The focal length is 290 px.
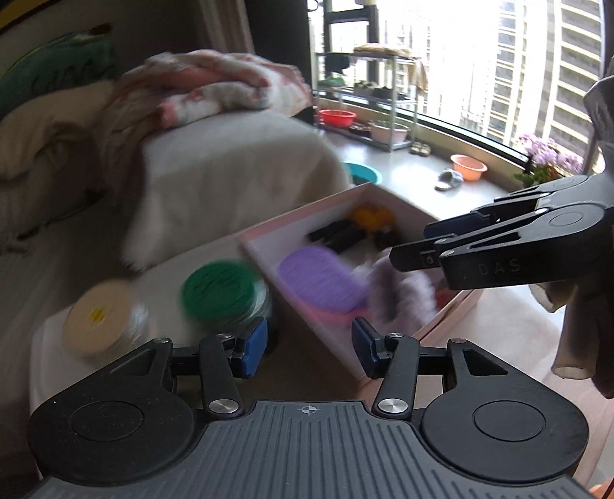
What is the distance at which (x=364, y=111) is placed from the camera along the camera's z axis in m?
2.418

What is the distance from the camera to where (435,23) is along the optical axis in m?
1.608

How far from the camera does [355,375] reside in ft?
0.588

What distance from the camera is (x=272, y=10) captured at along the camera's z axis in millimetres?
640

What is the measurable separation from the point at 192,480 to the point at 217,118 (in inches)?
19.45

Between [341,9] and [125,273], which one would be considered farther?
[341,9]

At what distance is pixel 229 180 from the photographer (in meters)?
0.346

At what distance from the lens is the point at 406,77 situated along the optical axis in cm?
179.8

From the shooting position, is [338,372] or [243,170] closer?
[338,372]

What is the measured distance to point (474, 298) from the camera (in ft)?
0.856

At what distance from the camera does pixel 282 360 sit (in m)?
0.255

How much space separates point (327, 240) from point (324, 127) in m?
2.571

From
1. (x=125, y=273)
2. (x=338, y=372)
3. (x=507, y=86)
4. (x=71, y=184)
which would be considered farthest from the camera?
(x=507, y=86)

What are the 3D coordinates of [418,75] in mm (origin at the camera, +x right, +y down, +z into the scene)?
(825, -1326, 1742)

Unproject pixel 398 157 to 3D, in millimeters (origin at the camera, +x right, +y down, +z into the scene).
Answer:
(668, -703, 1979)

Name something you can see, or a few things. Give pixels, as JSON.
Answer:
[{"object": "green-lidded clear jar", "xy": [221, 290]}, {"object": "cream-lidded clear jar", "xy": [102, 319]}]

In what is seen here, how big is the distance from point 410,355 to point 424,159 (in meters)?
2.184

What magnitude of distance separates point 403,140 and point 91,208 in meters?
2.165
